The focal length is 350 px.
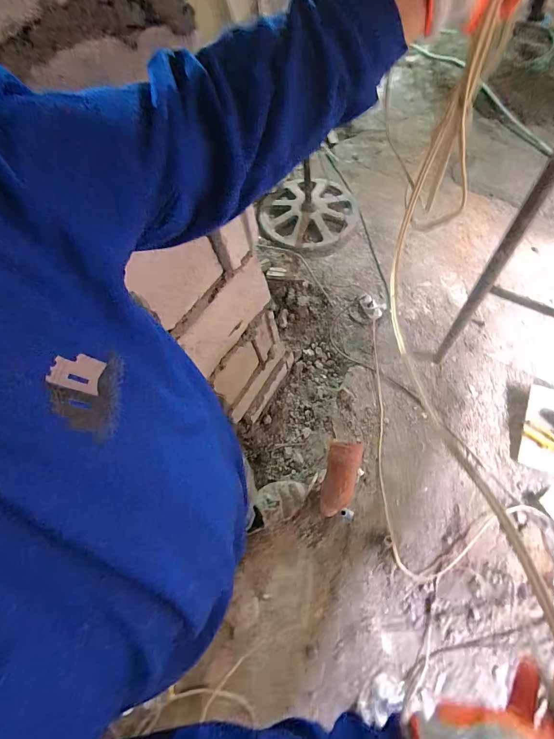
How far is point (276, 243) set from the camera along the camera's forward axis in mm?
1606

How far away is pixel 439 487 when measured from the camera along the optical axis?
3.734 ft

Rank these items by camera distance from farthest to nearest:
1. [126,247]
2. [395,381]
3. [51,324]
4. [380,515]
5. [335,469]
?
[395,381] → [380,515] → [335,469] → [126,247] → [51,324]

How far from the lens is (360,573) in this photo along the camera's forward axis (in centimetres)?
117.6

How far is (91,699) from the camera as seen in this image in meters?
0.258

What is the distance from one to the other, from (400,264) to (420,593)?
125.7 cm

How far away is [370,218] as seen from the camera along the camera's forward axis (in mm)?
1723

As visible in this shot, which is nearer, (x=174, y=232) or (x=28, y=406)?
(x=28, y=406)

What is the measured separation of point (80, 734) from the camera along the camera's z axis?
254 millimetres

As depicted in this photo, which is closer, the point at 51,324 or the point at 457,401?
the point at 51,324

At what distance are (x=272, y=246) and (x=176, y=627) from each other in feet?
4.860

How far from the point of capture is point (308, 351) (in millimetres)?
1433

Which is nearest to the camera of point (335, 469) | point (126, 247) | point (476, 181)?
point (126, 247)

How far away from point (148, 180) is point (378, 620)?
1.308m

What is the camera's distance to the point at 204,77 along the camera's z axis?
233mm

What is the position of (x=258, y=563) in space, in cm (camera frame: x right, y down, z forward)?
(-3.5, 59.4, 123.1)

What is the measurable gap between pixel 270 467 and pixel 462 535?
655 mm

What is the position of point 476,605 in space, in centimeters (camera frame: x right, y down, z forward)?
(61.4, 69.3, 107.6)

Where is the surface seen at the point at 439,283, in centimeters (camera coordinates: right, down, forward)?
(75.0, -40.1, 145.7)

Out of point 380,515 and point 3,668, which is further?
point 380,515

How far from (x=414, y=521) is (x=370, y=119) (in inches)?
86.10

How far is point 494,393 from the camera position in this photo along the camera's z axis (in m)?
1.221

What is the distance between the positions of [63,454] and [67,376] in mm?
44
